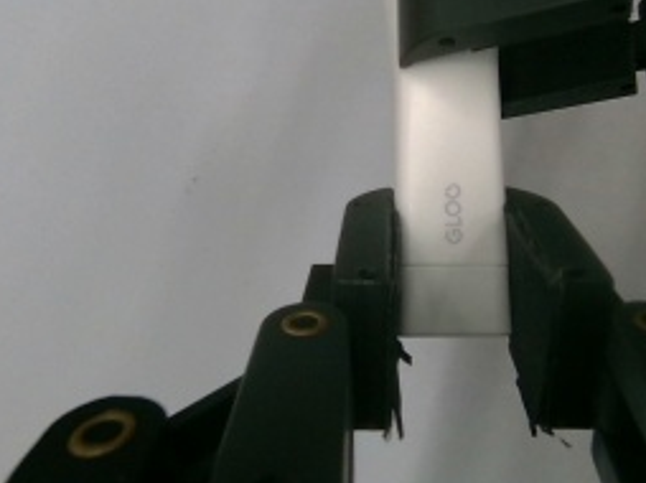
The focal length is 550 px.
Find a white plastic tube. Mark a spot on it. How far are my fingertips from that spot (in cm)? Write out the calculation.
Where the fingertips would meet: at (436, 240), depth ≈ 11.4 cm
White plastic tube: at (451, 184), depth ≈ 8.6 cm
Ahead = object depth - fingertip depth = 8.6 - 11.4 = -2.8 cm
Right of the fingertips ≈ 0.0 cm
Down from the fingertips ≈ -1.0 cm
Straight-line distance = sqrt(ahead^2 + right^2 + down^2) = sqrt((-2.8)^2 + 0.0^2 + (-1.0)^2) = 3.0 cm
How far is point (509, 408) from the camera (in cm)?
21.4
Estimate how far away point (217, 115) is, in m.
0.252
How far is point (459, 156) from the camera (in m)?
0.087
